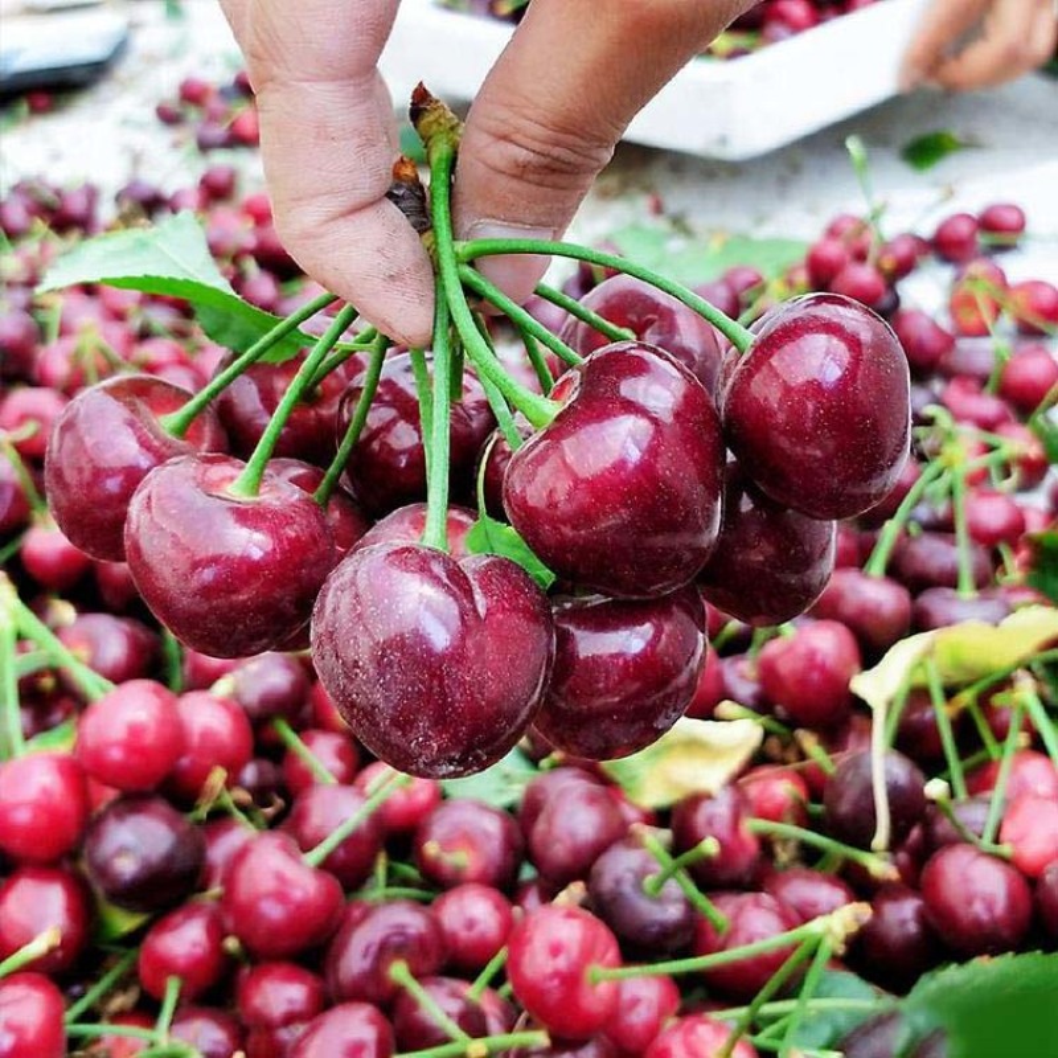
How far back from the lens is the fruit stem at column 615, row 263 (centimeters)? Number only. 20.9
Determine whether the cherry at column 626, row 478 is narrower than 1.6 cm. No.
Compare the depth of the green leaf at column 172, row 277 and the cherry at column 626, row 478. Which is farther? green leaf
